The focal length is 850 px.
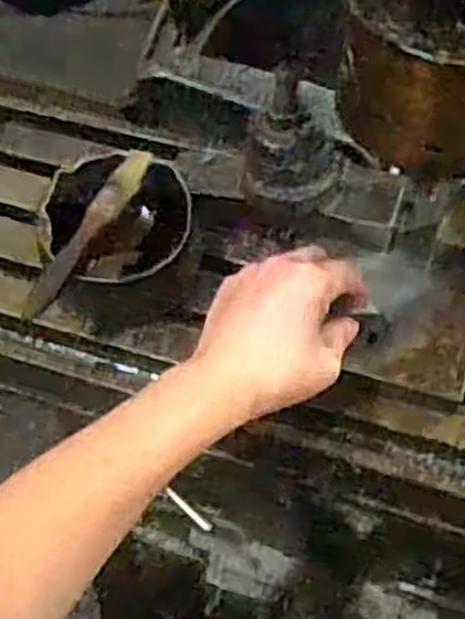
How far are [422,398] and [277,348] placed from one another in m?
0.132

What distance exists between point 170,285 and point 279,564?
236mm

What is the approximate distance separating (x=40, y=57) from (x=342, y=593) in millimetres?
1188

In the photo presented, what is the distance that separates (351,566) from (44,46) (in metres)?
1.183

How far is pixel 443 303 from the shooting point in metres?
0.561

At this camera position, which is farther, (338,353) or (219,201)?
(219,201)

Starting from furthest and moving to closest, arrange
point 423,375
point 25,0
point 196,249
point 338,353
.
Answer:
point 25,0
point 196,249
point 423,375
point 338,353

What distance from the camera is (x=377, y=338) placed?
54.1cm

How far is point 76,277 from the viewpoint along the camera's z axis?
537mm

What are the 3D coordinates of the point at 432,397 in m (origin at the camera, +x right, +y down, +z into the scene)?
(0.121, 0.054, 0.520)

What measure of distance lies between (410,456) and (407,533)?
0.128 meters

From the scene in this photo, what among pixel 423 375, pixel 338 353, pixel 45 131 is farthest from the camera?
pixel 45 131

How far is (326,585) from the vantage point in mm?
631

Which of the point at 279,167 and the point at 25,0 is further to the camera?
the point at 25,0

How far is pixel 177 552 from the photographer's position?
68.2 cm

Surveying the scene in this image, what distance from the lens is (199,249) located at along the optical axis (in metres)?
0.596

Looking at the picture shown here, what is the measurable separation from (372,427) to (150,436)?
190mm

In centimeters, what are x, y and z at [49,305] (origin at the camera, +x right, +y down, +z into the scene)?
(-11.4, -0.3, 52.2)

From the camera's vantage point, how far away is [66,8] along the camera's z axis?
4.978ft

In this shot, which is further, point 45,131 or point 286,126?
point 45,131

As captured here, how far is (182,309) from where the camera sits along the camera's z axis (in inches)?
22.74

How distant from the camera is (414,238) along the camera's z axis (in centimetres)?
59.3

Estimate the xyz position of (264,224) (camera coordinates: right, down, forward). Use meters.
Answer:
(0.023, -0.062, 0.626)
